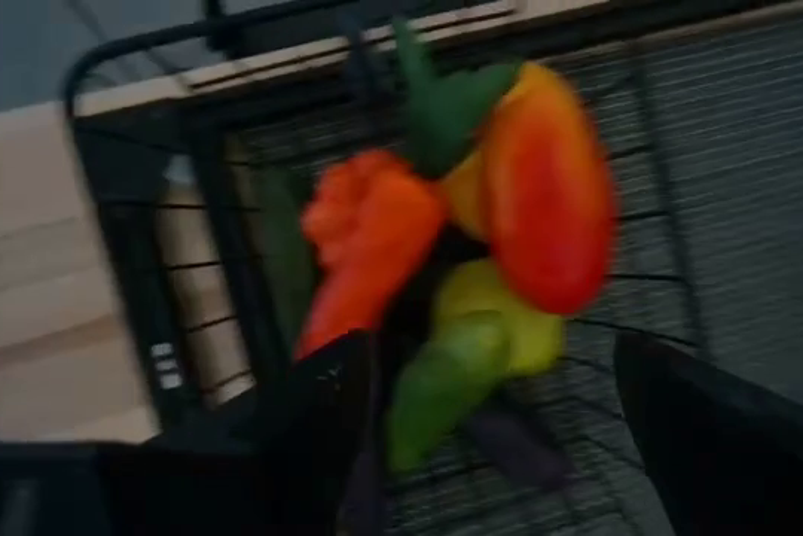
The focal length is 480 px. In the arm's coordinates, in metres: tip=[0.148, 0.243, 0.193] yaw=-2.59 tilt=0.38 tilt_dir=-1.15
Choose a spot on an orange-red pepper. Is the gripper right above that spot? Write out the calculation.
Orange-red pepper: at (357, 255)
Where the gripper would land: (467, 318)
Gap right in the image ≈ -0.051 m
Gap up in the image ≈ 0.030 m
Image right, in the arm's axes = (cos(yaw), sin(yaw)) = (cos(-2.59), sin(-2.59)) = (-0.852, -0.524)
Image up, in the arm's axes = (-sin(yaw), cos(yaw)) = (0.524, -0.852)
Move = gap right × image right + gap up × image up = -0.051 × (-0.852, -0.524) + 0.030 × (0.524, -0.852) = (0.059, 0.001) m
Goal = tip + move = (0.148, 0.243) + (0.059, 0.001) = (0.207, 0.244) m
Distance to move = √(0.059² + 0.001²) = 0.059 m
Lined up (within 0.02 m)? 0.059 ≥ 0.02, so no
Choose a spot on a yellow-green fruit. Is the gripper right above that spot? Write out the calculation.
Yellow-green fruit: at (522, 322)
Where the gripper would land: (467, 318)
Gap right in the image ≈ 0.030 m
Gap up in the image ≈ -0.003 m
Image right, in the arm's axes = (cos(yaw), sin(yaw)) = (cos(-2.59), sin(-2.59)) = (-0.852, -0.524)
Image up, in the arm's axes = (-sin(yaw), cos(yaw)) = (0.524, -0.852)
Move = gap right × image right + gap up × image up = 0.030 × (-0.852, -0.524) + (-0.003) × (0.524, -0.852) = (-0.027, -0.013) m
Goal = tip + move = (0.148, 0.243) + (-0.027, -0.013) = (0.121, 0.230) m
Distance to move = √((-0.027)² + (-0.013)²) = 0.030 m
Lined up (within 0.02 m)? 0.030 ≥ 0.02, so no
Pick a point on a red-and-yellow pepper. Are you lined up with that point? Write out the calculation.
Red-and-yellow pepper: at (552, 194)
Where the gripper would land: (467, 318)
Gap right in the image ≈ 0.034 m
Gap up in the image ≈ 0.054 m
Image right, in the arm's axes = (cos(yaw), sin(yaw)) = (cos(-2.59), sin(-2.59)) = (-0.852, -0.524)
Image up, in the arm's axes = (-sin(yaw), cos(yaw)) = (0.524, -0.852)
Move = gap right × image right + gap up × image up = 0.034 × (-0.852, -0.524) + 0.054 × (0.524, -0.852) = (-0.001, -0.064) m
Goal = tip + move = (0.148, 0.243) + (-0.001, -0.064) = (0.147, 0.179) m
Distance to move = √((-0.001)² + (-0.064)²) = 0.064 m
Lined up (within 0.02 m)? 0.064 ≥ 0.02, so no
